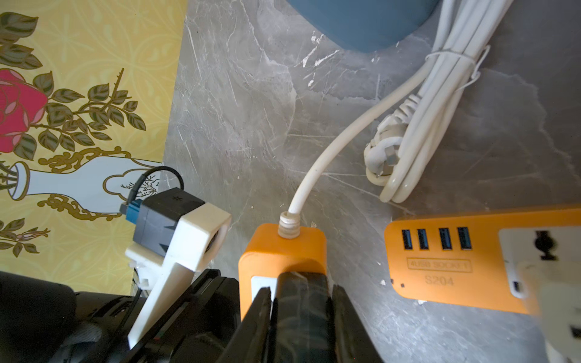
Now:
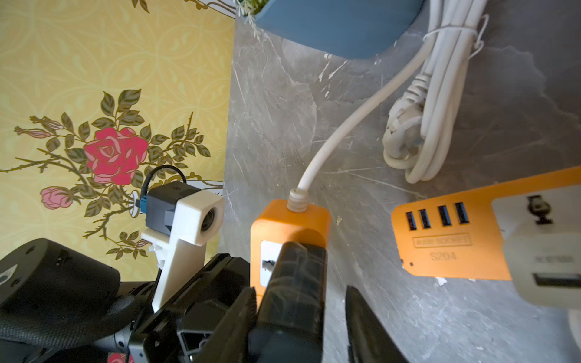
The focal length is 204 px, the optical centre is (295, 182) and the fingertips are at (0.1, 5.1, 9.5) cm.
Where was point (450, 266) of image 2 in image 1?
[445, 291]
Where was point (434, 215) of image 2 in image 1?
[434, 237]
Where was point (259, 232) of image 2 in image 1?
[249, 266]
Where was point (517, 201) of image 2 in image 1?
[525, 234]
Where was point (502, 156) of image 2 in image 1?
[496, 182]
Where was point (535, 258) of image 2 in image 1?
[574, 309]
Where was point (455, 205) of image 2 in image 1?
[458, 229]
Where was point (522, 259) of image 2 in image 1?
[561, 309]
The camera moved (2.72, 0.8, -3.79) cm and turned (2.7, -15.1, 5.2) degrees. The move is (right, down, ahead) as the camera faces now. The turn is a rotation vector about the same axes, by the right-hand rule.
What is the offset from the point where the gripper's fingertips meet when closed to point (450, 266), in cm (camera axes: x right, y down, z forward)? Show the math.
Match in image 1: (445, 291)
Lens distortion: small
With the camera's turn undone = (445, 291) rotated by (-2.7, 15.1, -5.2) degrees = (573, 318)
Parallax in x = 573 - 450 = 123 px
Pixels from centre = 573 - 295 = 278 px
Depth = (focal length × move right - pixels from centre × move ahead) / parallax = (204 × 2.72 - 278 × (-3.79)) / 123 = (554.88 - (-1053.62)) / 123 = 1608.5 / 123 = 13.1 cm
Right of the camera ≈ 10.0 cm
Down from the camera ≈ 5.0 cm
Offset = (right, down, depth) - fingertips = (10.0, 5.0, 13.1) - (0.1, 5.1, 9.5) = (9.9, -0.1, 3.6) cm
Between the fingers? no
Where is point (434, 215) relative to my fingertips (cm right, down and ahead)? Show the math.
Match in image 1: (434, 237)
Lens distortion: small
With the camera's turn undone = (434, 237) rotated by (-2.7, 15.1, -5.2) degrees = (543, 245)
Parallax in x = 543 - 434 = 109 px
Pixels from centre = 543 - 295 = 248 px
Depth = (focal length × move right - pixels from centre × move ahead) / parallax = (204 × 2.72 - 248 × (-3.79)) / 109 = (554.88 - (-939.92)) / 109 = 1494.8 / 109 = 13.7 cm
Right of the camera = (x - centre x) × depth / focal length = (434 - 295) × 13.7 / 204 = 9.3 cm
Down from the camera = (y - centre y) × depth / focal length = (215 - 182) × 13.7 / 204 = 2.2 cm
Offset = (right, down, depth) - fingertips = (9.3, 2.2, 13.7) - (0.1, 5.1, 9.5) = (9.2, -2.9, 4.2) cm
Between the fingers? no
